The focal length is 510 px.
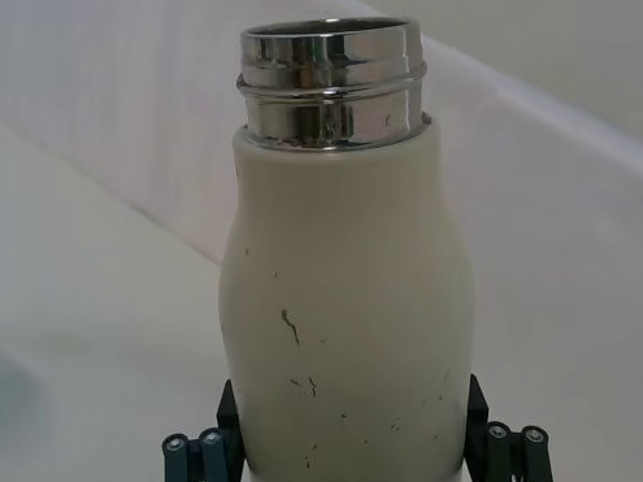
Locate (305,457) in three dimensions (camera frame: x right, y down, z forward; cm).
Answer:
(-0.4, 5.4, 12.9)

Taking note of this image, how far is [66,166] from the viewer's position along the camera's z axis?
0.600 metres

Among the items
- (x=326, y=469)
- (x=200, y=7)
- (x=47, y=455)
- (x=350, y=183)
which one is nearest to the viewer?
(x=350, y=183)

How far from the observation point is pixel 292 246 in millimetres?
108

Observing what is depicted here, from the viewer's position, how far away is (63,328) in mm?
380

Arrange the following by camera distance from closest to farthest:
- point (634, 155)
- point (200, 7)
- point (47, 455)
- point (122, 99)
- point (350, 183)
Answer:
1. point (350, 183)
2. point (47, 455)
3. point (634, 155)
4. point (200, 7)
5. point (122, 99)

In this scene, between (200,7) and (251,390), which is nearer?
(251,390)

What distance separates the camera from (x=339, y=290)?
0.109m

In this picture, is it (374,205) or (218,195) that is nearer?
(374,205)

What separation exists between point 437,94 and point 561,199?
0.442ft

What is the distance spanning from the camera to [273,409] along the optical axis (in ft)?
0.417

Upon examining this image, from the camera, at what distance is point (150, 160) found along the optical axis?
55.4 centimetres

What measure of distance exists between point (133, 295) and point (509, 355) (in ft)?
1.109

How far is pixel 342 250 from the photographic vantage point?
4.19 inches

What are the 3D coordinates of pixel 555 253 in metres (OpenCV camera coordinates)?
(0.195, 0.011, 0.423)

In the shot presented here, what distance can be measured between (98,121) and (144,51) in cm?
10.2

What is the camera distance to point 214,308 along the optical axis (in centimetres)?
48.7

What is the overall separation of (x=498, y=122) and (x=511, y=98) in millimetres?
22

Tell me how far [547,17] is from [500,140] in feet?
0.478

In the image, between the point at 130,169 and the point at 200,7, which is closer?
the point at 200,7

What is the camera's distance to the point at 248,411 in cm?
13.6

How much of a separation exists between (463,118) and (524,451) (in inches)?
13.09

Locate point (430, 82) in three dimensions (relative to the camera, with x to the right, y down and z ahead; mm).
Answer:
(93, -135, 428)
